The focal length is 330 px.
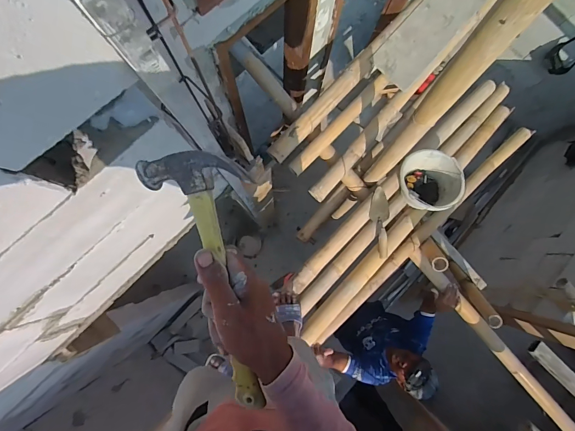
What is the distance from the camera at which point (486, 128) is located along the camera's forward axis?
140.3cm

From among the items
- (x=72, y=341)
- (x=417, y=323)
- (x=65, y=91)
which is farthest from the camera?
(x=417, y=323)

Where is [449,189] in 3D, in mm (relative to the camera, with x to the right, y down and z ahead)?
(648, -105, 1259)

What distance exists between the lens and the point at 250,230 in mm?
2840

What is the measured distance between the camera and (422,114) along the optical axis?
82.1 cm

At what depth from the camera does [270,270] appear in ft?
9.411

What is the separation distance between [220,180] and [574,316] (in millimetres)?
1667

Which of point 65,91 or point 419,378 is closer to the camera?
point 65,91

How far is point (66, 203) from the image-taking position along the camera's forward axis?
51.8 cm

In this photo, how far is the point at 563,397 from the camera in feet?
4.228

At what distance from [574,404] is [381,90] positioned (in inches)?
61.58

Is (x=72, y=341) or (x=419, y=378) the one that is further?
(x=419, y=378)

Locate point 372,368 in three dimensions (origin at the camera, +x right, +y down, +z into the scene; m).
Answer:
(0.432, 0.763, 1.617)

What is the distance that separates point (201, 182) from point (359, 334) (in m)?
1.682

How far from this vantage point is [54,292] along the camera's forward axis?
2.373 feet

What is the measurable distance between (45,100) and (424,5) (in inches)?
59.86

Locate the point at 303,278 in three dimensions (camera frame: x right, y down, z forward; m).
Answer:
(0.068, 0.249, 1.316)

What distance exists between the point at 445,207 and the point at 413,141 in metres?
0.431

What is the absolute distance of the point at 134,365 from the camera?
2521 mm

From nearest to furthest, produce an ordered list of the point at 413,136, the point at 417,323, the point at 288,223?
the point at 413,136 < the point at 417,323 < the point at 288,223

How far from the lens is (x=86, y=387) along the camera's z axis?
1940mm

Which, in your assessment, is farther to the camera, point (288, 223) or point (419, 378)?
point (288, 223)
